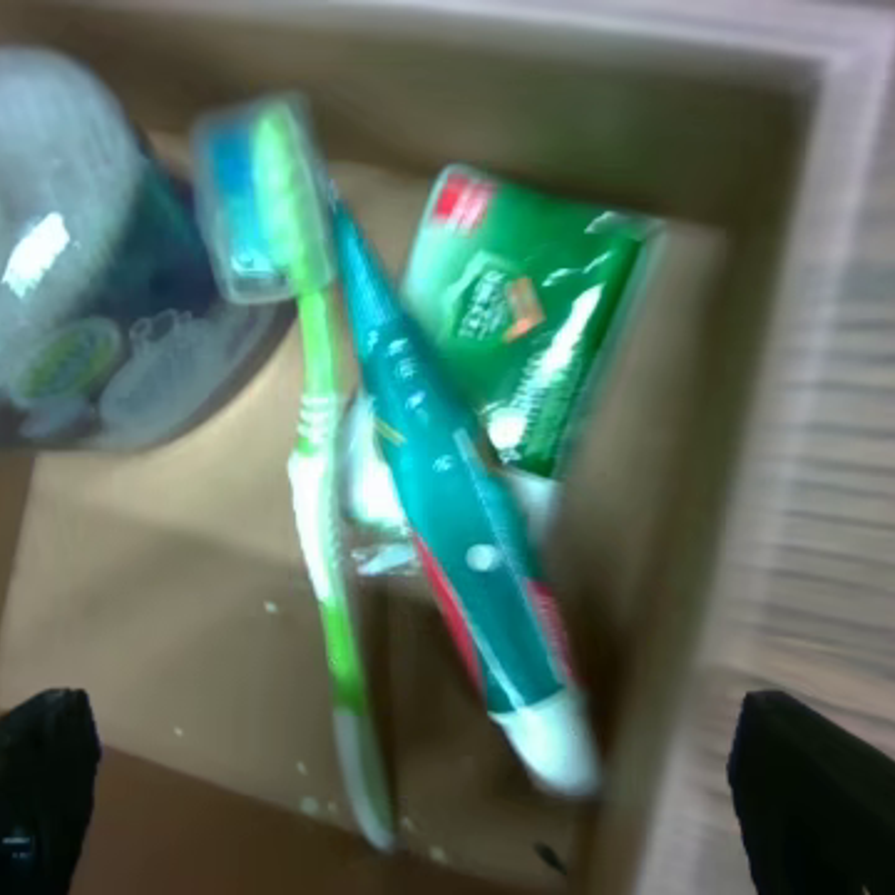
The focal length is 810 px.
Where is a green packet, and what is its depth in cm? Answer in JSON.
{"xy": [520, 262], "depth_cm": 18.1}
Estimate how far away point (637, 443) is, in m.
0.207
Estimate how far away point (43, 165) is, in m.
0.128
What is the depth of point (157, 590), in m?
0.234
